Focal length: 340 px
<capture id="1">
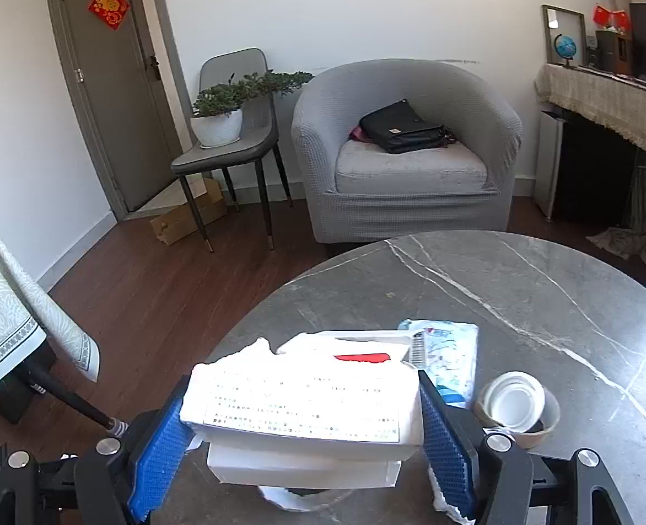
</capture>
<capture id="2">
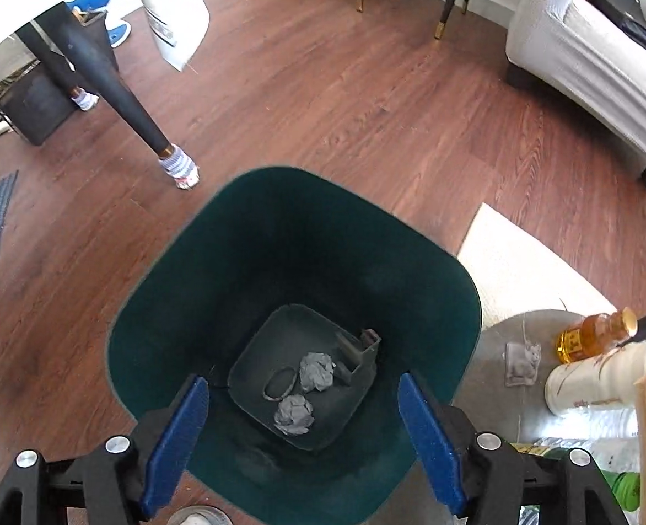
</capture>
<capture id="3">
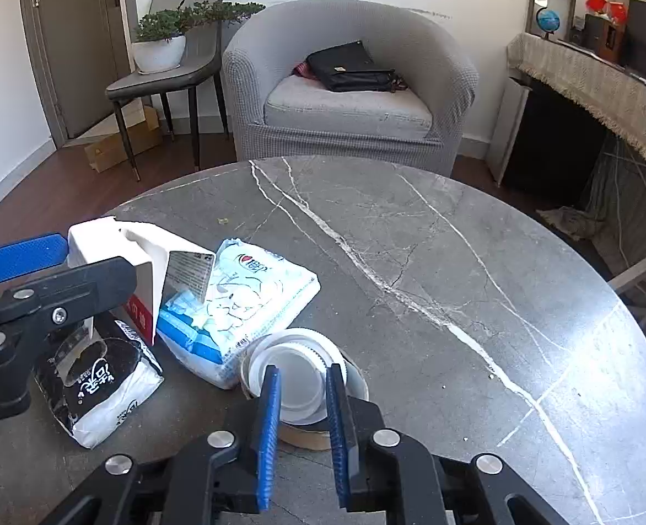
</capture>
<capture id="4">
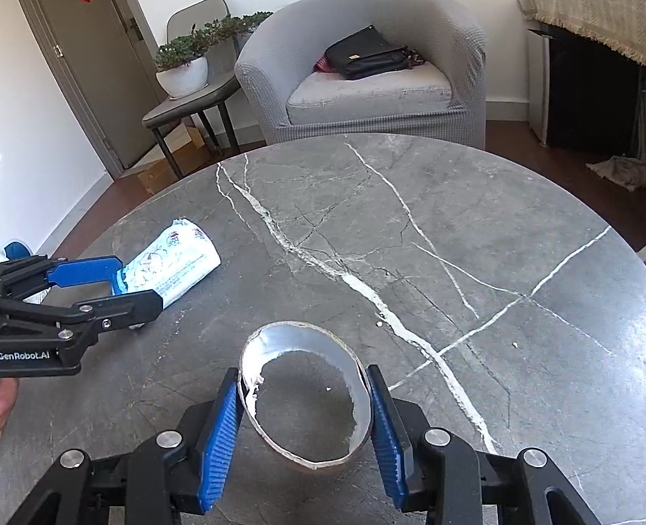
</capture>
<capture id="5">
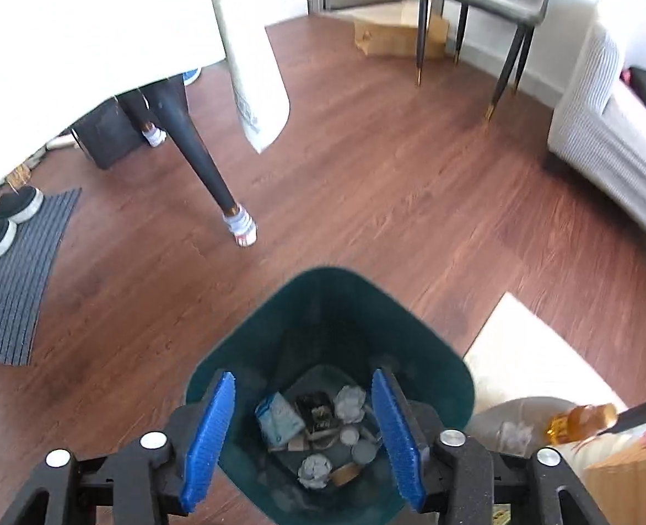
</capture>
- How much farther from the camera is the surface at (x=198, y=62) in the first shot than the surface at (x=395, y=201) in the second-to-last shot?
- 117.1 cm
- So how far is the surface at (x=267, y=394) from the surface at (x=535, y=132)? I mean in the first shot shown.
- 174.2 cm
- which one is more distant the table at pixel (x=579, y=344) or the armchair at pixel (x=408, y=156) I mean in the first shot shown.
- The armchair
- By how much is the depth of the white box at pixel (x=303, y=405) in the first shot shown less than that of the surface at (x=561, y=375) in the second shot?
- 21.2 cm
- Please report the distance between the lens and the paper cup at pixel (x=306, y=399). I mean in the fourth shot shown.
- 13.0 cm
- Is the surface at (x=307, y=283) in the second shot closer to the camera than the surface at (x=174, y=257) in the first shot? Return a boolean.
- True
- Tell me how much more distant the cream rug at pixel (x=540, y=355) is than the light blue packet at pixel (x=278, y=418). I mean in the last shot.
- 11.0 cm
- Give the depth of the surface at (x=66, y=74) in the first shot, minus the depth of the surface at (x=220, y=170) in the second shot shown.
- 82.5 cm
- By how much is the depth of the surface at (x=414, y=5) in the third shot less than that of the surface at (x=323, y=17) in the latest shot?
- 57.1 cm
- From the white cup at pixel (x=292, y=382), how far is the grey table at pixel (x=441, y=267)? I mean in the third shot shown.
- 12.9 cm
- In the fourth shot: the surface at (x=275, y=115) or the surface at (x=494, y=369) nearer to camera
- The surface at (x=494, y=369)
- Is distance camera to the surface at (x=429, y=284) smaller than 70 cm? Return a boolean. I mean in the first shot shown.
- True
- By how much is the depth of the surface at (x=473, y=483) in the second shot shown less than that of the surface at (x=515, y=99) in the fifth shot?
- 106.6 cm
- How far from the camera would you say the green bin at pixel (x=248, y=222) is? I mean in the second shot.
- 29.8 cm
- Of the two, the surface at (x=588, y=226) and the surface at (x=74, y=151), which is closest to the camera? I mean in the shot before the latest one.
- The surface at (x=588, y=226)
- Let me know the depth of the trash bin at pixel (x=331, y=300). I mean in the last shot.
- 38.0 cm
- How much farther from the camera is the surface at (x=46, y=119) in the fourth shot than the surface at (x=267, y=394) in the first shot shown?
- 135.0 cm
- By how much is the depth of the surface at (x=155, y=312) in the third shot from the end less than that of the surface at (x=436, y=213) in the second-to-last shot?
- 6.7 cm
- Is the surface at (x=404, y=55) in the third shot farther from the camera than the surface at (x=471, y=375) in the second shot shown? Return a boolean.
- True
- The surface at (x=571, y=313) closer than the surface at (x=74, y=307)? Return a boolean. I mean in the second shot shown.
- True
